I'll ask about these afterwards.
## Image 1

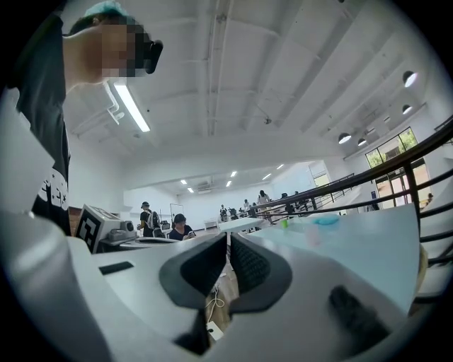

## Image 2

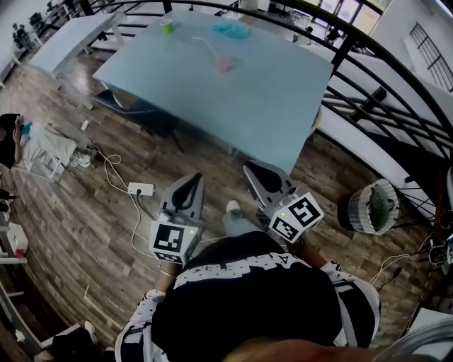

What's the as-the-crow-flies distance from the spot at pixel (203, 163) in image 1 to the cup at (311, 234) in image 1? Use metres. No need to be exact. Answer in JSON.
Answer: {"value_m": 3.0}
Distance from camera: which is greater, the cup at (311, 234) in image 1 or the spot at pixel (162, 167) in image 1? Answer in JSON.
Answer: {"value": "spot at pixel (162, 167) in image 1"}
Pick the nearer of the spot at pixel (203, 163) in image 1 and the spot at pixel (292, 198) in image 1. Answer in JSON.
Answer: {"value": "spot at pixel (292, 198) in image 1"}
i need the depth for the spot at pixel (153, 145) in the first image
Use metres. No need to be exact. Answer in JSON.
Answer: {"value_m": 2.7}
